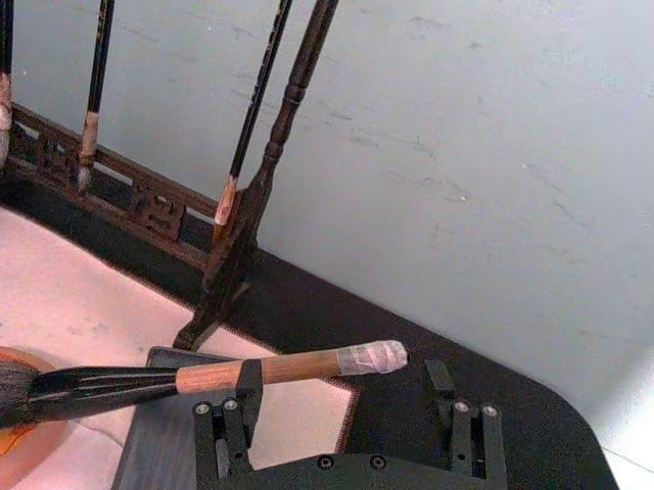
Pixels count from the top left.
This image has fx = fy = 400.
### Do you think the spot at 119,272 or the brush at 220,377 is closer to the camera?
[A] the spot at 119,272
[B] the brush at 220,377
[B] the brush at 220,377

### Check: the spot at 410,456 nearer than 0.6 meters to camera?
[A] No
[B] Yes
[B] Yes

### Find which of the spot at 631,159 and the spot at 86,460 lies farther from the camera.
[A] the spot at 631,159
[B] the spot at 86,460
[A] the spot at 631,159

### Identify whichever of the spot at 441,387 and the spot at 345,280 lies farther from the camera.
[A] the spot at 441,387
[B] the spot at 345,280
[B] the spot at 345,280

### What's the camera depth reading for the spot at 448,305?
[A] 1.003 meters
[B] 0.458 meters
[B] 0.458 meters

### Distance from the spot at 119,272 to the brush at 220,377?
[A] 0.368 meters
[B] 0.213 meters
[B] 0.213 meters

